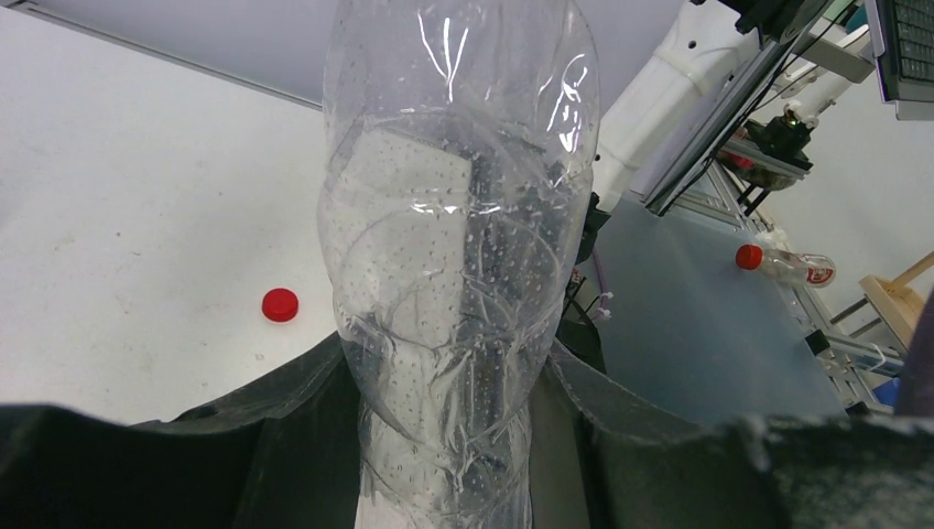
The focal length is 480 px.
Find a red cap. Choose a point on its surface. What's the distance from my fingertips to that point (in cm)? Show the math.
Where the fingertips would meet: pixel (447, 324), depth ≈ 14.9 cm
Red cap: pixel (280, 300), depth ≈ 44.4 cm
Forward = object depth − fingertip depth = 44.4 − 14.9 = 29.5 cm
Right of the fingertips ≈ -16.7 cm
Down from the fingertips ≈ 1.1 cm
Straight-line distance = √(forward² + right² + down²) = √(29.5² + (-16.7)² + 1.1²) = 33.9 cm
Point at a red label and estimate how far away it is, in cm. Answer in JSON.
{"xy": [818, 274], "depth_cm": 77.4}
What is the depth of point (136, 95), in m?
0.57
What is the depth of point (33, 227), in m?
0.42
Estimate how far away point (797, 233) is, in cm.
233.6
